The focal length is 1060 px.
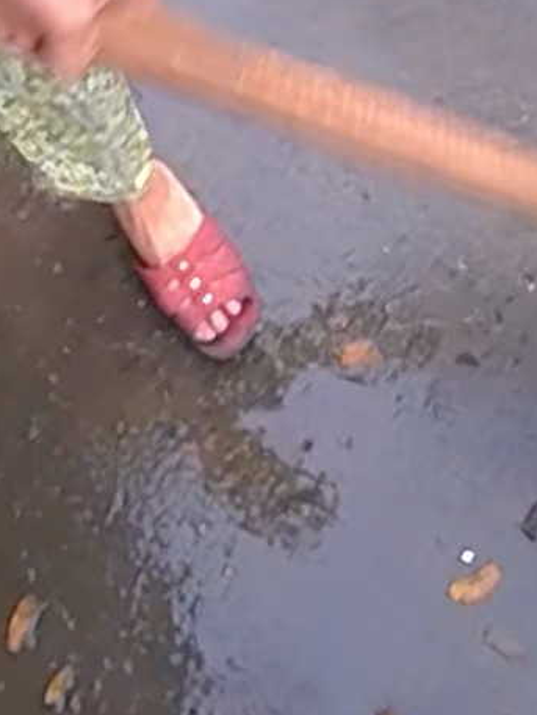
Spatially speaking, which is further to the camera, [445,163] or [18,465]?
[18,465]

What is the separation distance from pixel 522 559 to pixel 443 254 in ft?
1.081

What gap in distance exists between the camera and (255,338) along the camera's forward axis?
3.801 feet

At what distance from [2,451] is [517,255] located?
0.593 meters

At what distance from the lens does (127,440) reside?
1.149m

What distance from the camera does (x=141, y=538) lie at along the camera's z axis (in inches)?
44.41

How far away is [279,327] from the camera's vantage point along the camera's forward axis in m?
1.161

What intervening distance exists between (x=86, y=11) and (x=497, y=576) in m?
0.817

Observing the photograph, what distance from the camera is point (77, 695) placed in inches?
43.82

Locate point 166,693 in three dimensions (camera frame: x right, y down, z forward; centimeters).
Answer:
(-9.7, 32.1, 110.4)

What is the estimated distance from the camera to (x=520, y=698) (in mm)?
1103

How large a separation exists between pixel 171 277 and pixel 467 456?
0.364m

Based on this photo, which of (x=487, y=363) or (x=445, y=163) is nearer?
(x=445, y=163)

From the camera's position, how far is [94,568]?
1133 mm

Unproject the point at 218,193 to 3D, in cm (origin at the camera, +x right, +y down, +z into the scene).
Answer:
(-5.6, -18.4, 117.6)

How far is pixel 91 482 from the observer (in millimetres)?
1150

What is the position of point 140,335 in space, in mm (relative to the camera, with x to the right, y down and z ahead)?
(-137, -26, 1163)

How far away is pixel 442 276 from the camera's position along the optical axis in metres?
1.172

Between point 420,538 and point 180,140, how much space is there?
500 mm

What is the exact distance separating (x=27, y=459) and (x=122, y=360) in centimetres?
14.1
